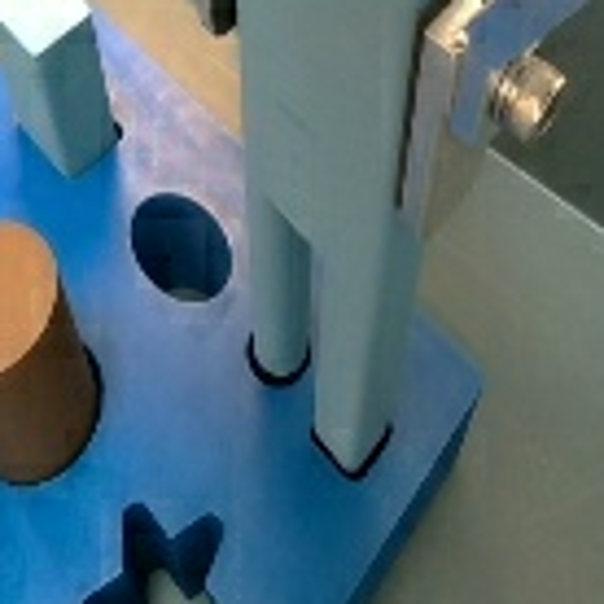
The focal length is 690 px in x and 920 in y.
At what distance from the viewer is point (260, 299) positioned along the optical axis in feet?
0.685

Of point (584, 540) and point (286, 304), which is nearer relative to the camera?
point (286, 304)

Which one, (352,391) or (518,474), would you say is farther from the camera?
(518,474)

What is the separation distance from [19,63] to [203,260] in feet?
0.305

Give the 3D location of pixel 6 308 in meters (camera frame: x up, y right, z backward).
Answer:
(-0.001, -0.082, -0.189)

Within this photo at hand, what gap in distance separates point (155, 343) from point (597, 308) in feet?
0.654

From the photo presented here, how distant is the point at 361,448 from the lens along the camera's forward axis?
21.0 centimetres

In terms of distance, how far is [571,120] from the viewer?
31.9 cm

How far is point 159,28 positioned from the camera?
15.09 inches

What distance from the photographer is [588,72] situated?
30.4 centimetres

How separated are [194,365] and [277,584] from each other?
6.3 centimetres

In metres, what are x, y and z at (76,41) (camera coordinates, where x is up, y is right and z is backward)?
(0.071, -0.082, -0.241)

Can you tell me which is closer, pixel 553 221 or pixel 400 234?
pixel 400 234

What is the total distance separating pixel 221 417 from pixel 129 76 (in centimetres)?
13.2

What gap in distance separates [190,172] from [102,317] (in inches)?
2.29

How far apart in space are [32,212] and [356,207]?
0.548 ft

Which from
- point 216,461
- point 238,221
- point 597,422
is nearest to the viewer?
point 216,461

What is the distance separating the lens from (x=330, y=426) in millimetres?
210

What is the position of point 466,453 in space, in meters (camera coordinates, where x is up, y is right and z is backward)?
(-0.046, 0.067, -0.283)

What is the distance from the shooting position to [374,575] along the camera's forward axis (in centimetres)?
23.4

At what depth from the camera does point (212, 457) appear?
22.5 centimetres

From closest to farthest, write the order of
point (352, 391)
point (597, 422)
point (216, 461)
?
point (352, 391) → point (216, 461) → point (597, 422)

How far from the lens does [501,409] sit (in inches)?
11.45
